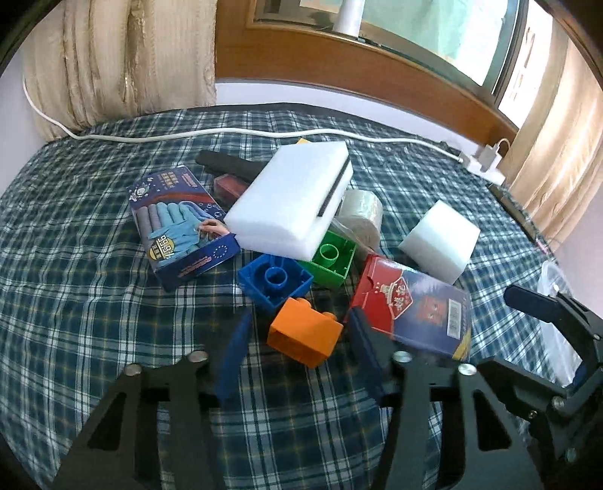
Do you know how wide the white foam block at [275, 218] is?
a) 5.4 cm b) 11.9 cm
a

